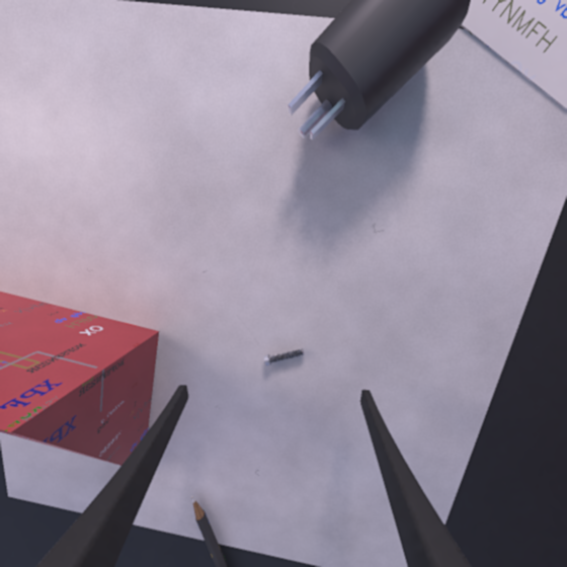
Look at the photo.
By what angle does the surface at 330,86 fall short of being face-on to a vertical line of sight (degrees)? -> 90
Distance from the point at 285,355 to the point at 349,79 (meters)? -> 0.123
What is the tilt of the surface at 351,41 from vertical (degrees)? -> 88
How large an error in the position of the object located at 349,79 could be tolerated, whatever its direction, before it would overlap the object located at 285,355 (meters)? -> 0.101
